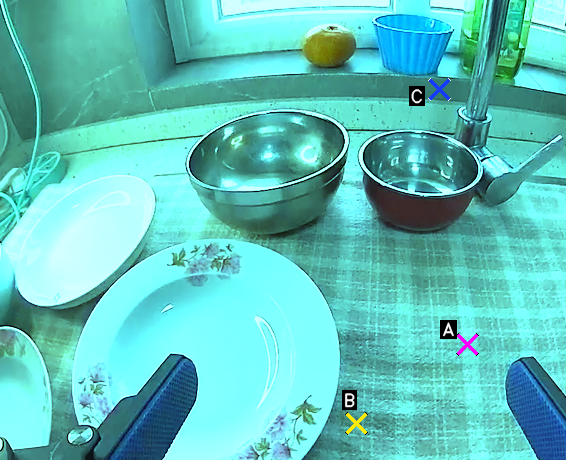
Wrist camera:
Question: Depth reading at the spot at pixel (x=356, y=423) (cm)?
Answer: 21.2

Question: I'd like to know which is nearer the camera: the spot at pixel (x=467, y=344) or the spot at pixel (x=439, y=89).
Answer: spot at pixel (x=467, y=344)

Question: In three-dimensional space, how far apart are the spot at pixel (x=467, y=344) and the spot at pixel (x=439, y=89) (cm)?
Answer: 36.5

